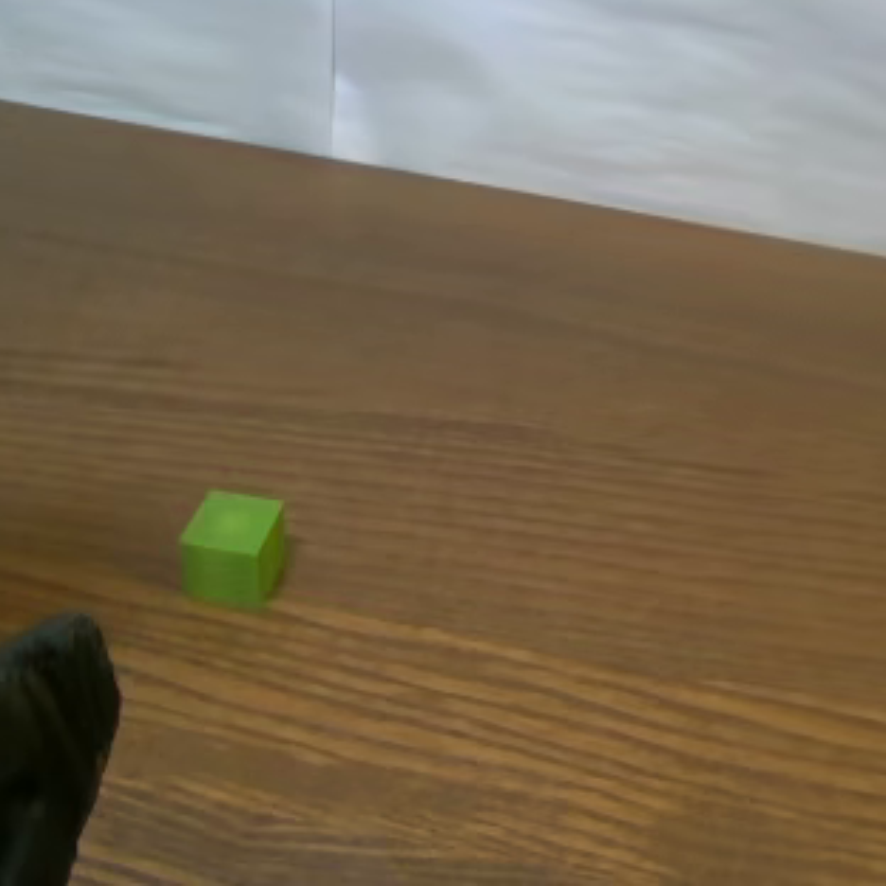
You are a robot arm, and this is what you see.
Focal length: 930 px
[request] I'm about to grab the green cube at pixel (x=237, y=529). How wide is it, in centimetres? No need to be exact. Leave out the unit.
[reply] 3
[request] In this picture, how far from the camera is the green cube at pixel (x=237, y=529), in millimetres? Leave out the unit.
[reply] 311
